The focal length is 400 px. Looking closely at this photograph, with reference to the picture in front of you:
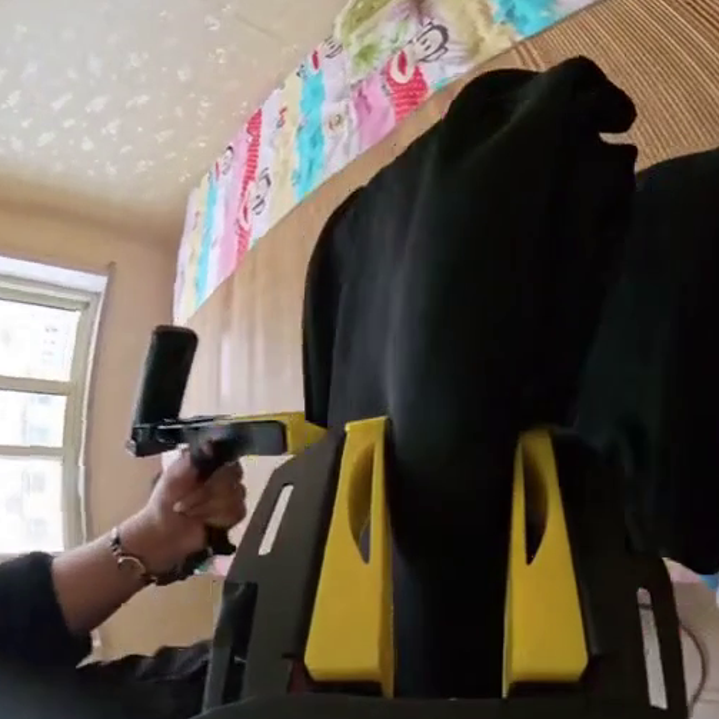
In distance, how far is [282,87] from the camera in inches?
44.32

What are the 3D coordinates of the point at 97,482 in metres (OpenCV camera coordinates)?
(-1.093, 0.438, 1.441)

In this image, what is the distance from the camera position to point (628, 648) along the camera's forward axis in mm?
45

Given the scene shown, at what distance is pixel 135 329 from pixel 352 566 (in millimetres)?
1978

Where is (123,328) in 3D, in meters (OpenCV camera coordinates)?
(-1.078, -0.177, 1.719)

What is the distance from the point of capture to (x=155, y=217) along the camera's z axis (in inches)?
69.93

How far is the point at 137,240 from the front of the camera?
6.109ft

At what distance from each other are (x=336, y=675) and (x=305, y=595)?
17mm

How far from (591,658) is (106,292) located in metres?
2.101

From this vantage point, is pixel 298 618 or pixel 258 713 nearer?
pixel 258 713

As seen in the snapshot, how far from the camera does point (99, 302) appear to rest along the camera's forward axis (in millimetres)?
1695

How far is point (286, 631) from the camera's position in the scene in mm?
61

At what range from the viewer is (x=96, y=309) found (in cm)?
169.8

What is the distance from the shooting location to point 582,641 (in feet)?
0.159

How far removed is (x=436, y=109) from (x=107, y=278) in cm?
174.0

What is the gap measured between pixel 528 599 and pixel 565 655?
12mm

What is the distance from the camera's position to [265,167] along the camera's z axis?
1.045 m

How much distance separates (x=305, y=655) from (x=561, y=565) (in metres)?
0.050

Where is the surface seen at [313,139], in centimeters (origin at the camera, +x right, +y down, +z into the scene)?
(-11.8, -49.2, 85.5)
